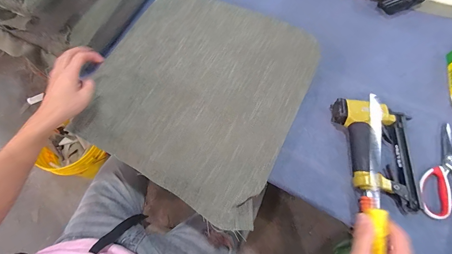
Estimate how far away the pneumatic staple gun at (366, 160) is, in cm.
47.2
